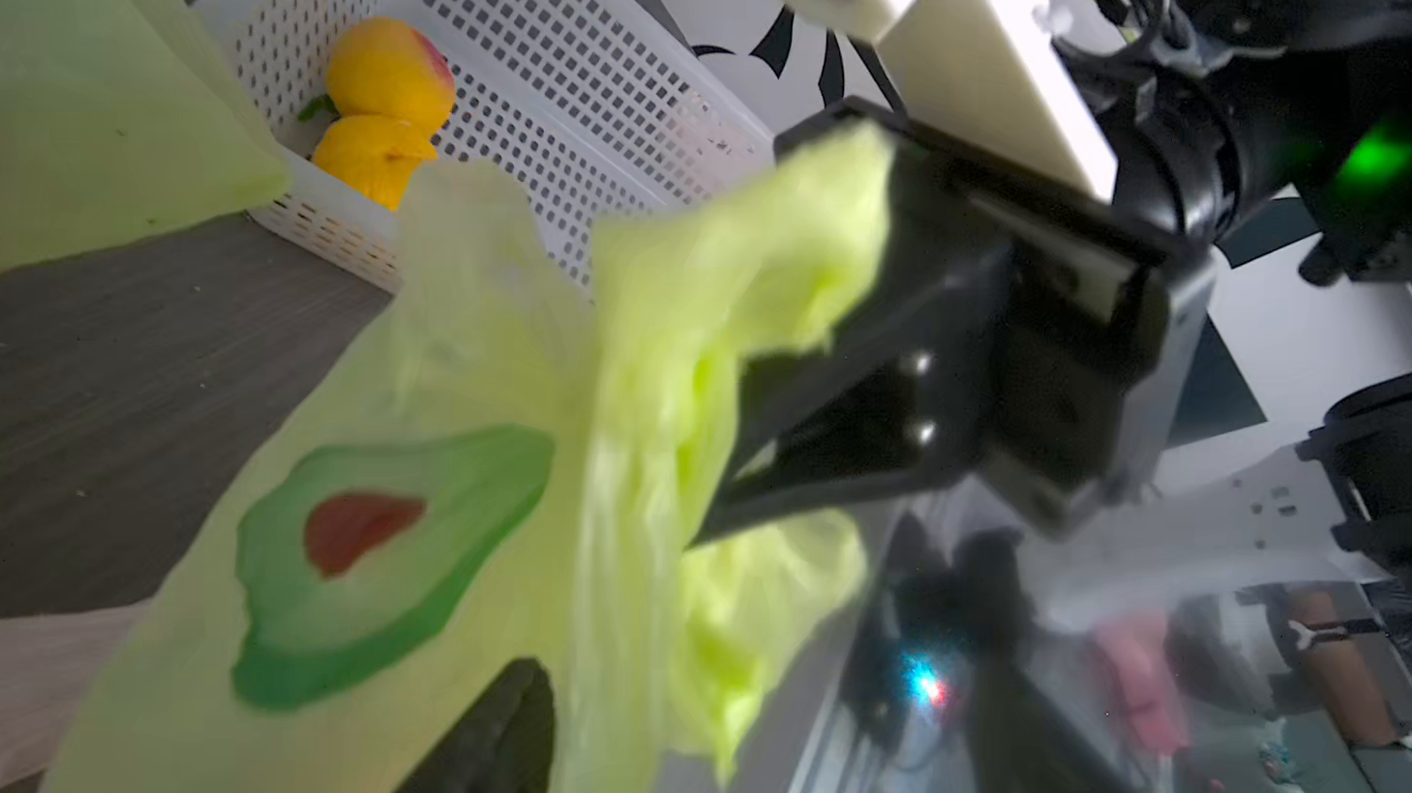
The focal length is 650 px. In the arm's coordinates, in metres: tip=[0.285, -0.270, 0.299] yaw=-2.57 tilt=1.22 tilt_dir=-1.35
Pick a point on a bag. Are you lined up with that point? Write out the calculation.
Bag: pixel (30, 116)
Where the gripper would land, going straight down: (276, 775)
Gap right in the image ~ -0.131 m
Gap up in the image ~ 0.118 m
Image right, in the arm's axes = (cos(yaw), sin(yaw)) = (cos(-2.57), sin(-2.57)) = (-0.841, -0.541)
Image up, in the arm's axes = (-sin(yaw), cos(yaw)) = (0.541, -0.841)
Move = gap right * image right + gap up * image up = -0.131 * (-0.841, -0.541) + 0.118 * (0.541, -0.841) = (0.174, -0.028) m
New position = tip + move = (0.285, -0.270) + (0.174, -0.028) = (0.459, -0.298) m
Length of the move = sqrt(0.174**2 + (-0.028)**2) = 0.176 m
Lined up (within 0.02 m)? 0.176 >= 0.02, so no
